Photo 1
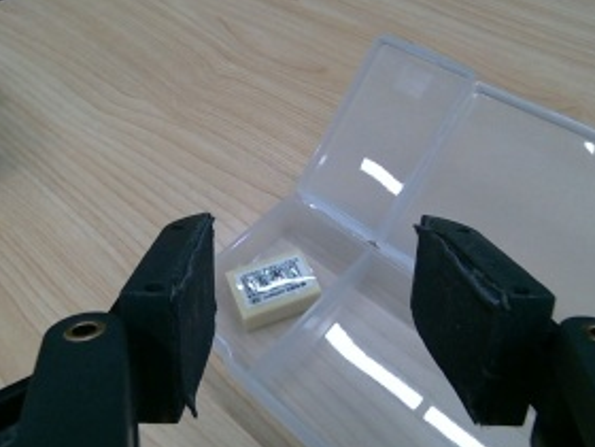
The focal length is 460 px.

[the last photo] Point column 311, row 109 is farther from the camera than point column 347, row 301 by 79 mm.
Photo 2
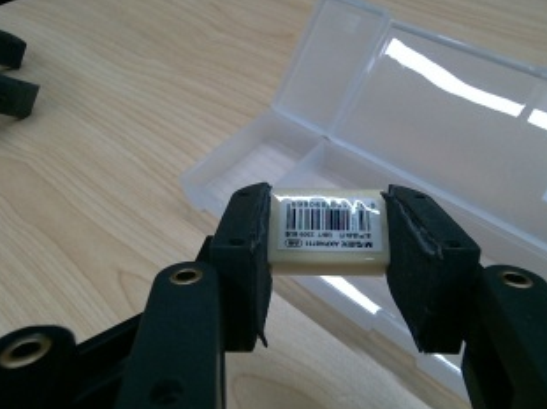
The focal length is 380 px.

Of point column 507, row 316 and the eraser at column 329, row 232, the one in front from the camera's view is point column 507, row 316.
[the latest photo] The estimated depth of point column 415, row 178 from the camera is 192 mm.
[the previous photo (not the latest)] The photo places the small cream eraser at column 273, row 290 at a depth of 187 mm.
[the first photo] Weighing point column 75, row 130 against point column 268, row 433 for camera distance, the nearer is point column 268, row 433.
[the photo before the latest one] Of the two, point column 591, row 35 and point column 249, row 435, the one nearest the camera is point column 249, row 435.
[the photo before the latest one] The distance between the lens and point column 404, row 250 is 182 mm.
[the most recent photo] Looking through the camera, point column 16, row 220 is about 210 mm away.
